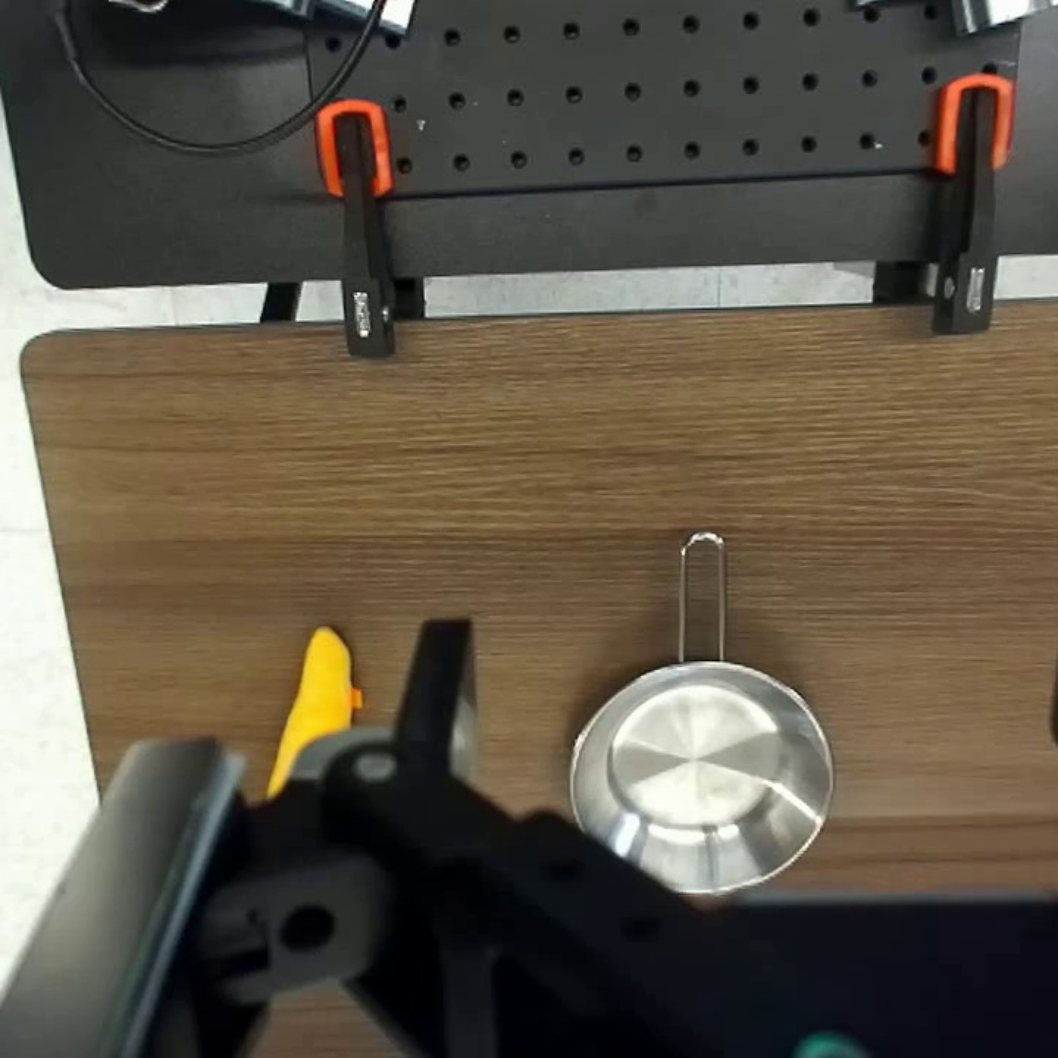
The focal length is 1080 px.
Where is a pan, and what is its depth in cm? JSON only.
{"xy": [700, 767], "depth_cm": 57.2}
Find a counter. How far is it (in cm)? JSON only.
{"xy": [895, 472], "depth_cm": 53.0}
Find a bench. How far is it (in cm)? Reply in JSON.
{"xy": [672, 229], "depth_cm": 49.2}
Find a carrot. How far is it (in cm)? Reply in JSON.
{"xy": [316, 707], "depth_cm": 52.3}
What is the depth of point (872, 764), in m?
0.58
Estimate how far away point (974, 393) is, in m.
0.52
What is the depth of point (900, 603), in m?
0.55
